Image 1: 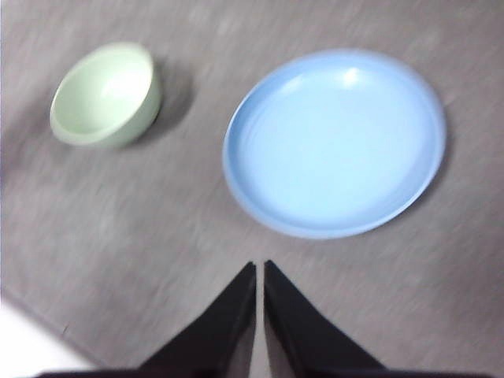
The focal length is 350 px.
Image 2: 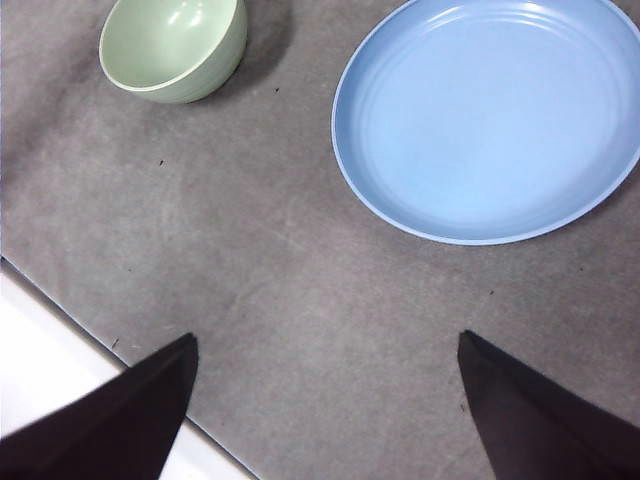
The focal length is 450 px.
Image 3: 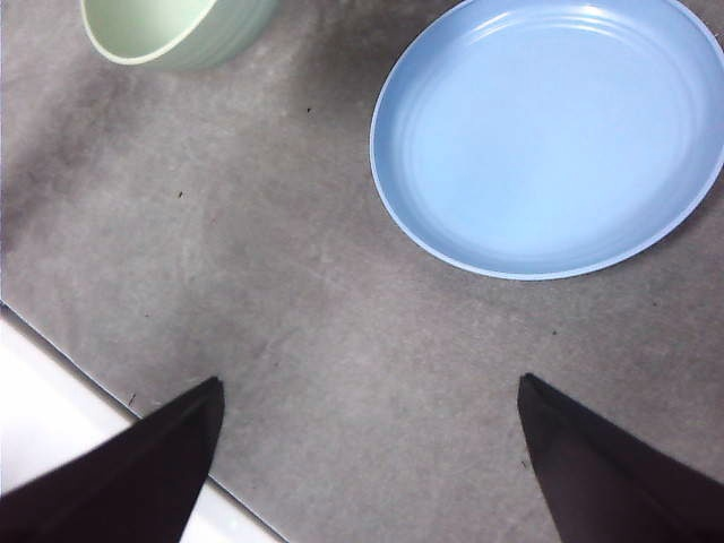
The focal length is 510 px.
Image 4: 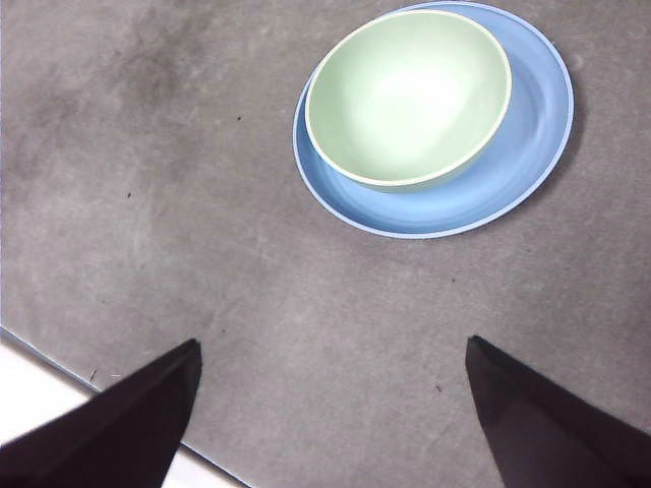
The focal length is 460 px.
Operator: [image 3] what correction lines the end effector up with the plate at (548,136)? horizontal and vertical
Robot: Right: 10.8 centimeters, then up: 3.5 centimeters.
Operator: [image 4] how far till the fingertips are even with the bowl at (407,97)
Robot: 28.3 centimeters.
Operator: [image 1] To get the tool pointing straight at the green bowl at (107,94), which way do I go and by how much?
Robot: Left: 20.4 centimeters, then up: 1.5 centimeters.
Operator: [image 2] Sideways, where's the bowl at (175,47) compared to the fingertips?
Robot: Left: 14.9 centimeters.
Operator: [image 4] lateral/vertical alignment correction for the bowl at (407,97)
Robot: Right: 5.9 centimeters, then up: 4.8 centimeters.
